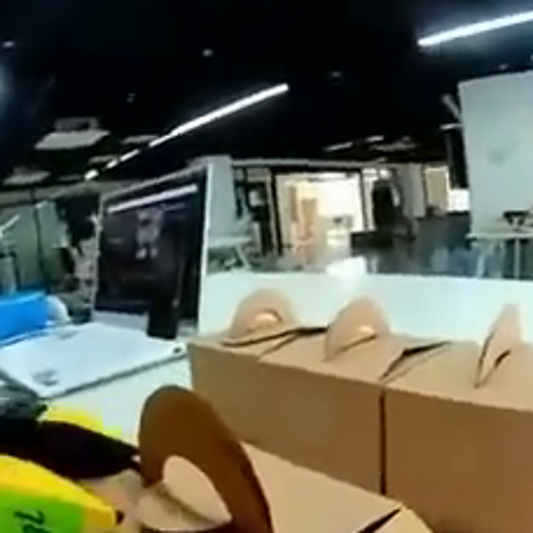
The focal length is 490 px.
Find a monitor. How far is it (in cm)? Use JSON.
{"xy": [150, 246], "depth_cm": 76.7}
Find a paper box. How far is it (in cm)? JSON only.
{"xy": [482, 433], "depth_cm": 21.4}
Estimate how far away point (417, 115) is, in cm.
489.9
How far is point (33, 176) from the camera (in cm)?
515.8
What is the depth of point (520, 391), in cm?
21.3
